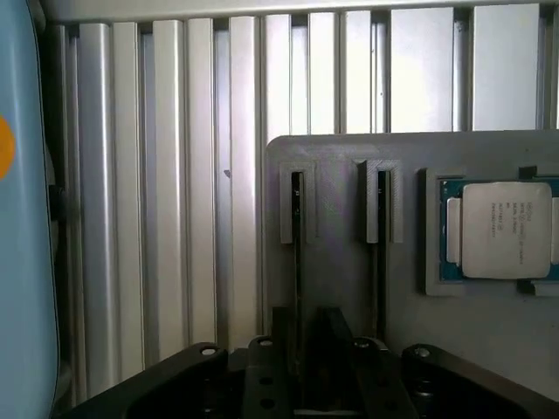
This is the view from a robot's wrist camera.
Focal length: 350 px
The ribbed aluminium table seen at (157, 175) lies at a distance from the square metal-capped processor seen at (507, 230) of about seventeen centimetres.
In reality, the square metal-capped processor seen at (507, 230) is four centimetres wide.
